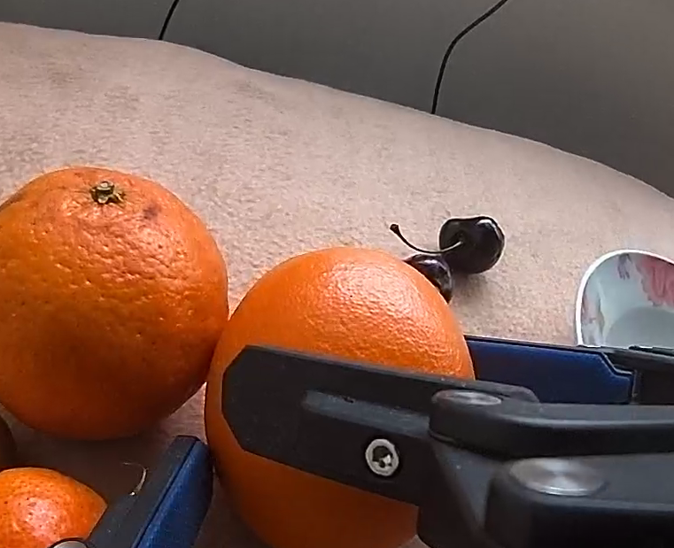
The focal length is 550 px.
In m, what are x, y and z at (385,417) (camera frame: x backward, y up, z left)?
(-0.071, -0.019, -0.006)

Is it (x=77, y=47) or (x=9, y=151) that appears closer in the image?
(x=9, y=151)

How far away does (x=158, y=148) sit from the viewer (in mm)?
224

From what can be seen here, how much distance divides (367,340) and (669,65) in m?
0.527

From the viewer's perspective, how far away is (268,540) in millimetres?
111

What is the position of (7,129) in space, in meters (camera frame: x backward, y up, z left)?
(-0.202, 0.065, 0.144)

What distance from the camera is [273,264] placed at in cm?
20.1

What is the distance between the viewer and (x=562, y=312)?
0.777ft

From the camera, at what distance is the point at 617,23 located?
419mm

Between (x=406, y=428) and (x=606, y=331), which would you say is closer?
(x=406, y=428)

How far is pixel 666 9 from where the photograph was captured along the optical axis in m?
0.406

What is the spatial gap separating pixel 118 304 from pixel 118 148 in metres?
0.131

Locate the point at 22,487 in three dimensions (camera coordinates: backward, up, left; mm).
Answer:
(-90, -41, 63)

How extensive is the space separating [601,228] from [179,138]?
245mm

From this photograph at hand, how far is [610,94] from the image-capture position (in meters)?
0.473

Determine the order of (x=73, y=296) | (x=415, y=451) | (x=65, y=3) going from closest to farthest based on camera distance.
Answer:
1. (x=415, y=451)
2. (x=73, y=296)
3. (x=65, y=3)

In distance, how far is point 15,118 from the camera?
20.8cm

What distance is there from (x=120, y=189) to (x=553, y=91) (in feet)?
1.489

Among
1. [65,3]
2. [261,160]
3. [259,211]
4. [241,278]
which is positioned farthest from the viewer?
[65,3]

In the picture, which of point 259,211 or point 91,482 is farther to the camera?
point 259,211

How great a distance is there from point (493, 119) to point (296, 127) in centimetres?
28.5

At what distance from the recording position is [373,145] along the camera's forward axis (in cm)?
27.9

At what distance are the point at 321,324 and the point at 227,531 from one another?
64 millimetres
